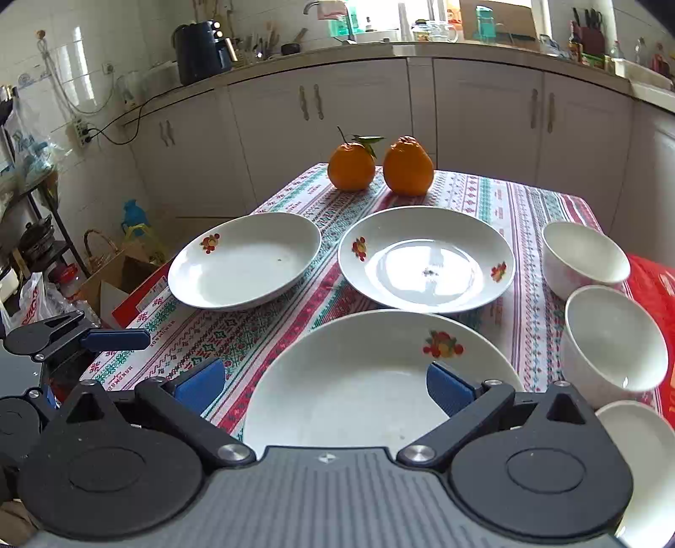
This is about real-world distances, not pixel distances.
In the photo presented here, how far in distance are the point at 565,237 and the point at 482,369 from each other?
0.212 m

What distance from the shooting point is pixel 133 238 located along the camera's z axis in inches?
46.33

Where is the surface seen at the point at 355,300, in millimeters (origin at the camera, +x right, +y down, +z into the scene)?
(28, 10, 306)

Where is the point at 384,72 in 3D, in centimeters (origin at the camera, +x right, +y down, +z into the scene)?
(19.5, -73.7, 86.9)

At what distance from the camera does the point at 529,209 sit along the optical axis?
1.334ft

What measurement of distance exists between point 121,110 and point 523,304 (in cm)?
206.2

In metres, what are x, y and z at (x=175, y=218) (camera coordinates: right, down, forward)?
(-0.918, -0.433, 1.719)

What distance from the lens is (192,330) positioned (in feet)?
0.995

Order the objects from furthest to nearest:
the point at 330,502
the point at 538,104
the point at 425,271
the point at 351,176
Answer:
the point at 538,104, the point at 351,176, the point at 425,271, the point at 330,502

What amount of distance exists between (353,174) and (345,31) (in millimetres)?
1270

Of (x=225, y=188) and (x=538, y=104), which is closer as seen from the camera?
(x=538, y=104)

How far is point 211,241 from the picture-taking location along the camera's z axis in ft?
1.301

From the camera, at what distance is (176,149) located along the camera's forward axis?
1.400 metres

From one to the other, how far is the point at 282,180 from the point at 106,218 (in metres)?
1.084

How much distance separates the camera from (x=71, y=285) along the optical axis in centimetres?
110.0

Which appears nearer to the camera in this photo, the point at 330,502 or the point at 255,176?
the point at 330,502

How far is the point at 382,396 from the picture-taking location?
219 millimetres

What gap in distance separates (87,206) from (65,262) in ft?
1.204

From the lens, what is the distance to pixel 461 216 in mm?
344

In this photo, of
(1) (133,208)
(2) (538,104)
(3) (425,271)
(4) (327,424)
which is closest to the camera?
(4) (327,424)

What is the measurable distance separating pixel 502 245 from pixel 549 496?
0.309 meters

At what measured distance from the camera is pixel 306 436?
0.200 meters

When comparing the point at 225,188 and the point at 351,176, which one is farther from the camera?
the point at 225,188
